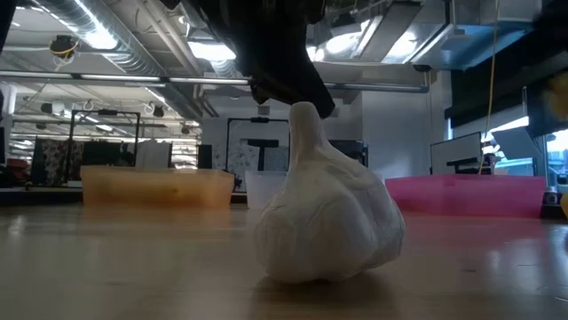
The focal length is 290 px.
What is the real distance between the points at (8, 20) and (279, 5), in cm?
38.9
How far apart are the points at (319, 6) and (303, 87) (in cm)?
9.9
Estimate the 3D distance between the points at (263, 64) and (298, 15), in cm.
8.7
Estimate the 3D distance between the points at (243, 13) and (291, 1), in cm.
9.8
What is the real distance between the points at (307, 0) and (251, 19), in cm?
6.2
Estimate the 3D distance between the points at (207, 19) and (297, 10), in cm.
8.7
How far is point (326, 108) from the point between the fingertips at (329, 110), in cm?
1.1
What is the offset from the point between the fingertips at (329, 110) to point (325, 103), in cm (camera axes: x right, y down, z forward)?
-0.6, -0.5, -1.1
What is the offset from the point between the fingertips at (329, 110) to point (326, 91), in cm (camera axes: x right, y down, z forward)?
-0.5, -1.5, -1.1
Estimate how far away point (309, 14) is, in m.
0.296
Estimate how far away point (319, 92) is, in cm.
25.6
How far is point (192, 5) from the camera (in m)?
0.283
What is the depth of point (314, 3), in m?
0.282
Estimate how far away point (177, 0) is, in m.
0.309
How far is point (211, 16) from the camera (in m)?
0.265
